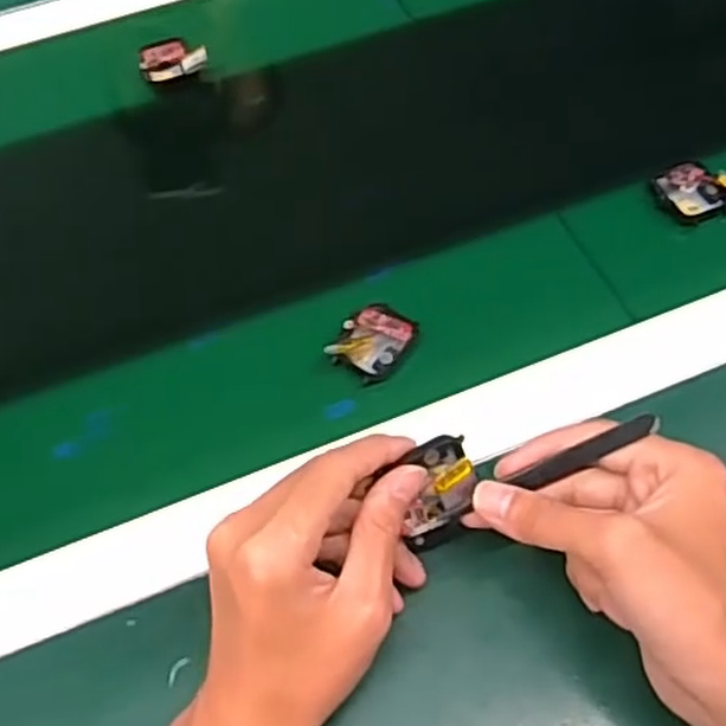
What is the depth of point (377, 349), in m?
0.47
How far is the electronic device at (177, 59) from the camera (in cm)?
61.7
